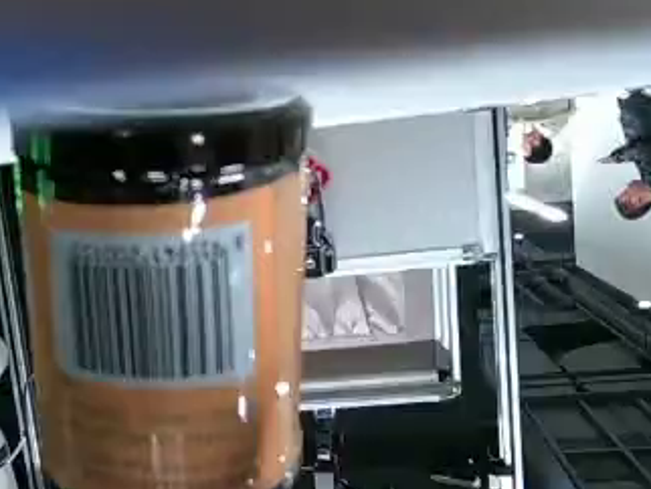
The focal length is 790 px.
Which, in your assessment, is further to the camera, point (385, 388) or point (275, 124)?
point (385, 388)

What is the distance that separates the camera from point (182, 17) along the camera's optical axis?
71 mm

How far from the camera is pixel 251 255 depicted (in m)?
0.101

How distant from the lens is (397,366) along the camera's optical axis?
755 mm

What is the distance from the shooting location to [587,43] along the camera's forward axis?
76 mm

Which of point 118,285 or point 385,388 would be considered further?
point 385,388

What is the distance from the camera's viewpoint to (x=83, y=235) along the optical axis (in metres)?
0.095

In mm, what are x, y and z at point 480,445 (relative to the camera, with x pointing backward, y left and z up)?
(-1867, -353, -468)

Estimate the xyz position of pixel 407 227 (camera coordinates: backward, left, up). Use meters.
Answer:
(-0.523, -0.052, 0.011)

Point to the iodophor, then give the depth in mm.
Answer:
(160,334), 100 mm

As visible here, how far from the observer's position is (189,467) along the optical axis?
0.107m

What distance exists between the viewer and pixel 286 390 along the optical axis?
114mm

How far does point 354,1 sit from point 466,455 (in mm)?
1900

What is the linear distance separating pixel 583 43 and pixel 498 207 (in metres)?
0.467

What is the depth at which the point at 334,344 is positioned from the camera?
2.436ft

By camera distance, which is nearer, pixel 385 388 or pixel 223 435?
pixel 223 435

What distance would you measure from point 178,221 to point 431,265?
1.460 feet
